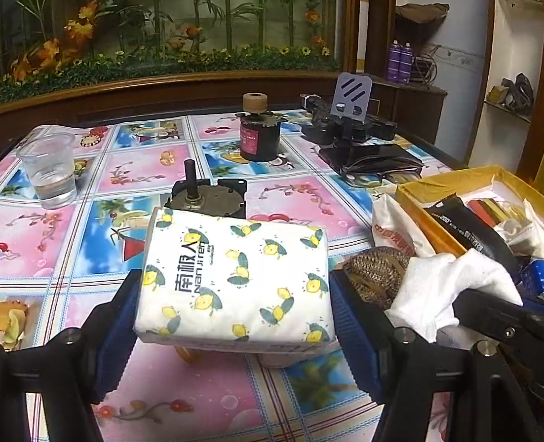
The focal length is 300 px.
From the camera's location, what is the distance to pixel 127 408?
143mm

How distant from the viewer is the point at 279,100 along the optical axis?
4.377 ft

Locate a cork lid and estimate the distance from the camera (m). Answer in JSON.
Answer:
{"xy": [254, 103], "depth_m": 0.388}

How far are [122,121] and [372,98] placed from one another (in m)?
1.278

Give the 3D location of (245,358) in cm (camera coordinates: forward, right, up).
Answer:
(18.6, -1.6, -9.1)

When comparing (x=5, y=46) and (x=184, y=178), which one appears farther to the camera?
(x=5, y=46)

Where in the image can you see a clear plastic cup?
(49, 170)

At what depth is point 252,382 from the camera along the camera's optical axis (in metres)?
0.172

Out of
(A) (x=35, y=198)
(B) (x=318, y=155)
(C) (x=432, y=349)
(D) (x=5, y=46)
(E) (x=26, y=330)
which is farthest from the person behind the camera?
(D) (x=5, y=46)

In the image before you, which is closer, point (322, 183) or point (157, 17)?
point (322, 183)

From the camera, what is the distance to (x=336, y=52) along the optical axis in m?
1.352

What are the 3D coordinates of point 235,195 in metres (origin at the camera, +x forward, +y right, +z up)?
(0.242, -0.029, 0.020)

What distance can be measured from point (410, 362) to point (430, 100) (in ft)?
5.789

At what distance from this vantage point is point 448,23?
125.5 centimetres

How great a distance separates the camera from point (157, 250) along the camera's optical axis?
0.355 ft

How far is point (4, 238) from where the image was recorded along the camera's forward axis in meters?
0.236

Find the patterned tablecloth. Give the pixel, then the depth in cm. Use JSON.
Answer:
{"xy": [7, 251], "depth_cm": 22.3}

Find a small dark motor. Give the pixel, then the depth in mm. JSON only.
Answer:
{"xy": [207, 197], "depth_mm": 236}

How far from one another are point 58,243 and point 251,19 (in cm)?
133.7

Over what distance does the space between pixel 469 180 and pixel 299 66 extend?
3.918 feet

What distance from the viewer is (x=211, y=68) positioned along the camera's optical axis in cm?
119.8
